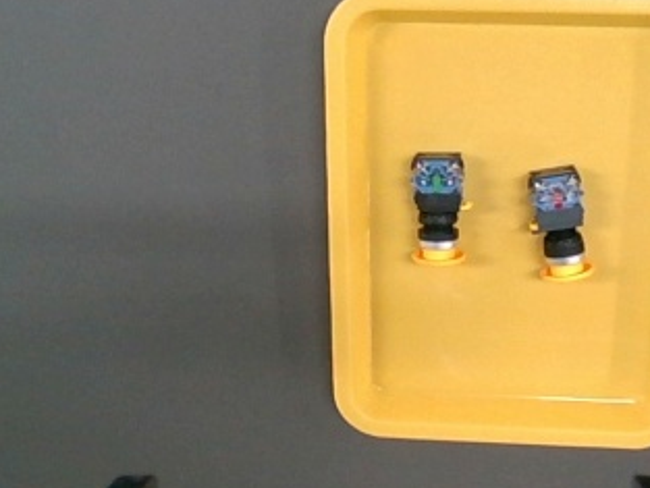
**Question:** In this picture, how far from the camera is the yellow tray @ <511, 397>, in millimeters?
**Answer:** 622 mm

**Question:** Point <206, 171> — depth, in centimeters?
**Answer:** 62.1 cm

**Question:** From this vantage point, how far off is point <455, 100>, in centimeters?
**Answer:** 56.3 cm

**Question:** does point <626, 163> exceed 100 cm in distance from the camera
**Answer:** no

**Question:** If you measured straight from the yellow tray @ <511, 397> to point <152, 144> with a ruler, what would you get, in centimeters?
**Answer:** 33.7 cm

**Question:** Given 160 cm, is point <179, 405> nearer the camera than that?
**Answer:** yes

